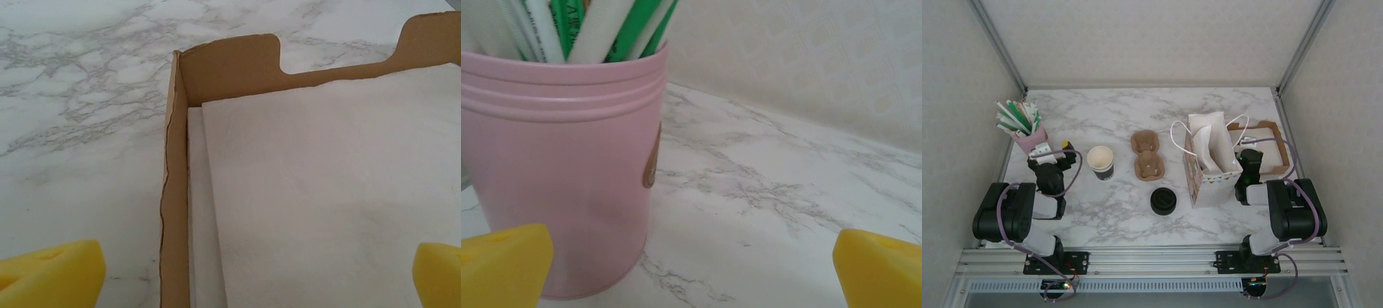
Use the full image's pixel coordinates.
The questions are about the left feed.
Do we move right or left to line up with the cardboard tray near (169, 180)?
left
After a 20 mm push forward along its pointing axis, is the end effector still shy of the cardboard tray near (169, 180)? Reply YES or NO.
YES
